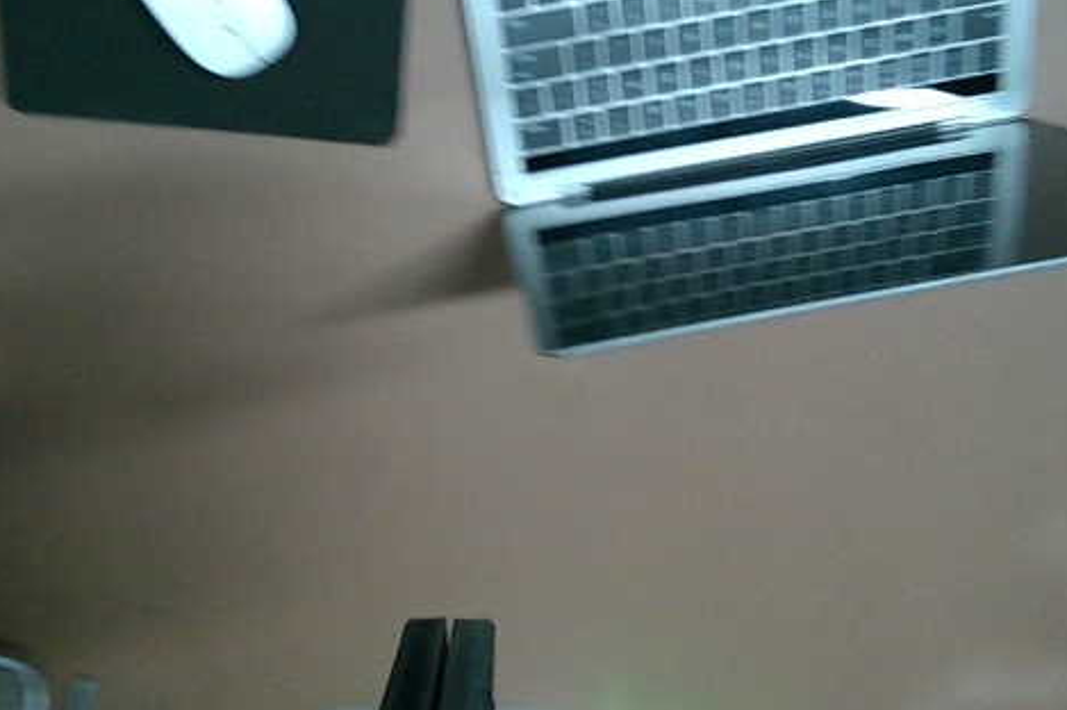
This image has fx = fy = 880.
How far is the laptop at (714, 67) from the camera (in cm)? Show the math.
True size ~ 30.8 cm
Endpoints: (474, 67), (1031, 67)
Size in pixels = 1031 - 474 = 557 px
Distance = focal length * true size / size in pixels = 880 * 30.8 / 557 = 48.7 cm
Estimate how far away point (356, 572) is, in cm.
58.9
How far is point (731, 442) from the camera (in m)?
0.572
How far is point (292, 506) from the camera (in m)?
0.566
